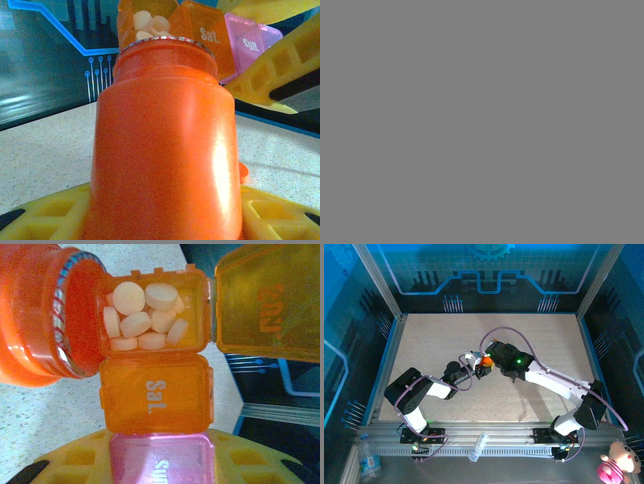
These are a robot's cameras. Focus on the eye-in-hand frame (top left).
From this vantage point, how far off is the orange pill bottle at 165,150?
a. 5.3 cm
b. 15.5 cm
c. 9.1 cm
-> a. 5.3 cm
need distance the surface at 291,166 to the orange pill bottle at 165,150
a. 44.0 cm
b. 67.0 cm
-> a. 44.0 cm
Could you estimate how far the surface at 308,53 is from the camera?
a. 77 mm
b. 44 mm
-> a. 77 mm
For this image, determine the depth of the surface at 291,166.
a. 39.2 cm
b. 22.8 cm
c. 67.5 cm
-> a. 39.2 cm
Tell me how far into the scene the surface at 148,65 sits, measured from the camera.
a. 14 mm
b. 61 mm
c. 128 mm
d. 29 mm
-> b. 61 mm
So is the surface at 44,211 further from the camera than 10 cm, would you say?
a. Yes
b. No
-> b. No
